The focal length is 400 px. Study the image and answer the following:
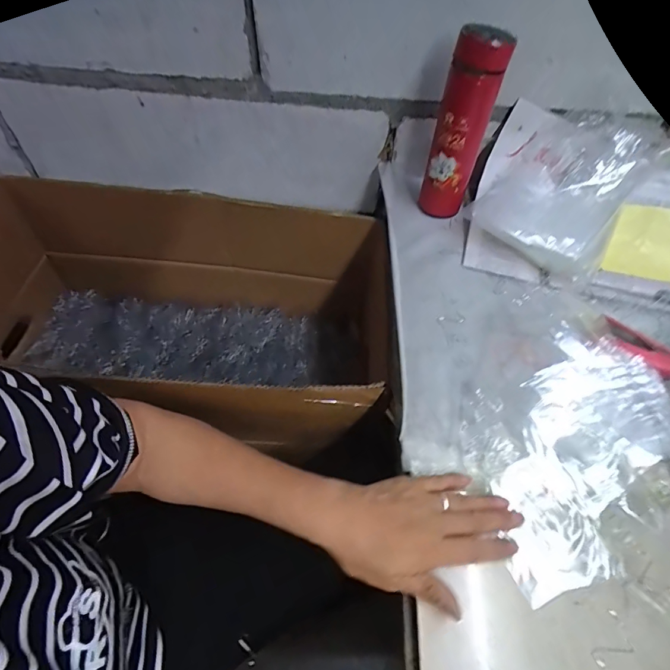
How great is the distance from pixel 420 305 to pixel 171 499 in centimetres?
34.2

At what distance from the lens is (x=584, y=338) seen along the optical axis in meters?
0.480

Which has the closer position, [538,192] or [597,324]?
[597,324]

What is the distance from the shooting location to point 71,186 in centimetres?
59.6

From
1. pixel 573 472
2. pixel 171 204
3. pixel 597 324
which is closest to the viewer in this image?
pixel 573 472

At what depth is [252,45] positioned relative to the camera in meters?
0.617

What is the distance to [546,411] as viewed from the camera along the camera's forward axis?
42.6 cm

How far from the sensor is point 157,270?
2.471ft

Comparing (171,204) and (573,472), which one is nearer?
(573,472)

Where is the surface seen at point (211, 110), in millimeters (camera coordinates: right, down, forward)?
(-197, -358, 642)

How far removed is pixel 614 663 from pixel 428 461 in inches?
7.76

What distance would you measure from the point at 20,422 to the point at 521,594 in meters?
0.384

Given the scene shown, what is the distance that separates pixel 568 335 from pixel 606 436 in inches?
5.03

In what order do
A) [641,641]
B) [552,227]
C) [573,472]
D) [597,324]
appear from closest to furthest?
[641,641] < [573,472] < [597,324] < [552,227]

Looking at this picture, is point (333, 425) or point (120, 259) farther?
point (120, 259)

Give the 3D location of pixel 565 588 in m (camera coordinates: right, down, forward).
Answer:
(0.191, 0.211, 0.335)

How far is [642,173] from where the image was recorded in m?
0.587

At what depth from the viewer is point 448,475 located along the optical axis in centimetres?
38.2

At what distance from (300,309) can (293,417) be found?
36.5 centimetres

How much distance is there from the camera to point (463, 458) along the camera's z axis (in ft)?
1.297

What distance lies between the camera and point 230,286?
794mm

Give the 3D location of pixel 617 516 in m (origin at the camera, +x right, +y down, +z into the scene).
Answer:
(0.258, 0.166, 0.368)

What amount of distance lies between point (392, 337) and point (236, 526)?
0.870 ft
